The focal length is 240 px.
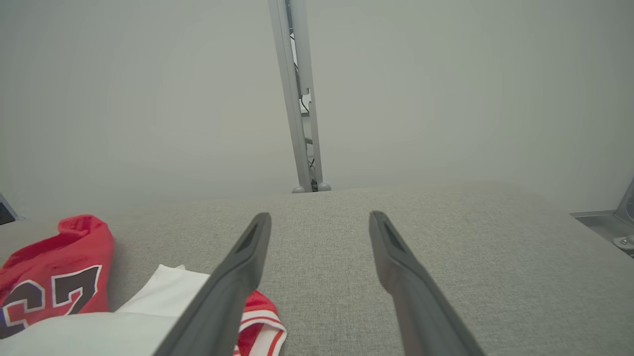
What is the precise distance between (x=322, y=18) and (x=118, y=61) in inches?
19.28

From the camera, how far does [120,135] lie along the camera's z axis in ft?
2.112

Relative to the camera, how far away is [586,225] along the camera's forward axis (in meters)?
0.738

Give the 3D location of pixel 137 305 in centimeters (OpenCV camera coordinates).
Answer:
(-15.6, 9.2, 20.7)

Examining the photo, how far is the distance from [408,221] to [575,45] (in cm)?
64.1

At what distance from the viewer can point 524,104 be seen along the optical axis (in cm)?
58.1

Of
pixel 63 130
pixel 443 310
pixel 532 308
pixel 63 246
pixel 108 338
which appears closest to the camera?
pixel 443 310

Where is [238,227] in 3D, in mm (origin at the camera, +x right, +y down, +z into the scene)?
(-105, 38, 325)

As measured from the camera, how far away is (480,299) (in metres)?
0.198

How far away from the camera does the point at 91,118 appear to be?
2.035 ft

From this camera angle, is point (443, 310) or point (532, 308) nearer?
point (443, 310)

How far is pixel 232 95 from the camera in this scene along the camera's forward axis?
59.5cm

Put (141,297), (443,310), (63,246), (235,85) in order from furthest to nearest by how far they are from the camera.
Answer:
(235,85), (63,246), (141,297), (443,310)

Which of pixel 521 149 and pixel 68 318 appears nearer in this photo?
pixel 68 318

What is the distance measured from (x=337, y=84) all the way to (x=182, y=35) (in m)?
0.367

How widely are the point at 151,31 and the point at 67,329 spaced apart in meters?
0.630

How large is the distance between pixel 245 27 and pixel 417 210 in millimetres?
530

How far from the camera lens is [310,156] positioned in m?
0.686

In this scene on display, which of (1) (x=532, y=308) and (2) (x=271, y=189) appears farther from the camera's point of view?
(2) (x=271, y=189)

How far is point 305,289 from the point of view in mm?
222

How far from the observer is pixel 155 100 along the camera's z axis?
0.600m

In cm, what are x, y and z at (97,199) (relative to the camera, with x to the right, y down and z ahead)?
(-68.7, -0.1, 74.0)

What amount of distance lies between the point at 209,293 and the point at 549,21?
80.1 centimetres
